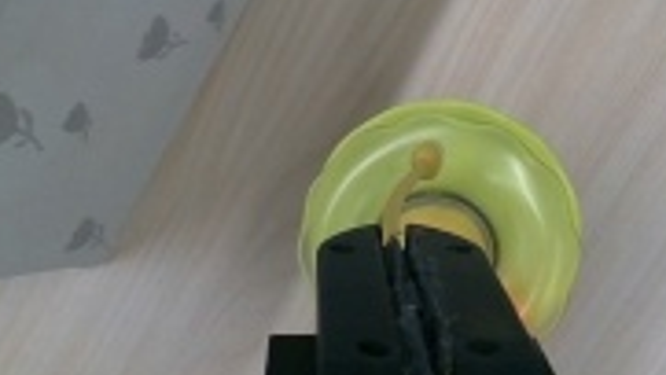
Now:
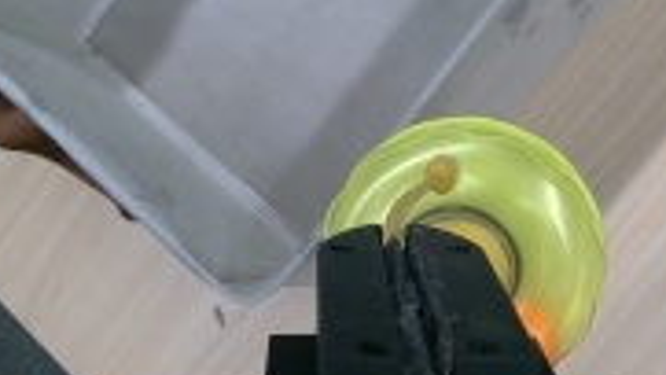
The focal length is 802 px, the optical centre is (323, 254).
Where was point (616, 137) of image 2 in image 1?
[389, 8]
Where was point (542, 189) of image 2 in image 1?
moved
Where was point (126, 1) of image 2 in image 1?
out of view
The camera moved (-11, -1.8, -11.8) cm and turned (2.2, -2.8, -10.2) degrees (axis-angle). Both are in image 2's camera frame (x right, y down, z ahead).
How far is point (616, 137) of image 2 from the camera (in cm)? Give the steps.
In image 1: (389, 8)
Lens distortion: small
Corrected for the turn = (389, 8) rotated by (-2.2, 2.8, 10.2) degrees = (467, 59)
Disparity in x = 467 - 616 = -149 px
Pixels from centre = 467 - 323 = 144 px
Depth = (focal length · move right - pixels from centre · move ahead) / disparity = (802 · (-11) - 144 · (-11.8)) / (-149) = (-8822 - (-1699.2)) / (-149) = -7122.8 / (-149) = 47.8 cm
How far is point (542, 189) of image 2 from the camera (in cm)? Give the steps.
In image 1: it moved, so can't triangulate
Depth ≈ 16.9 cm
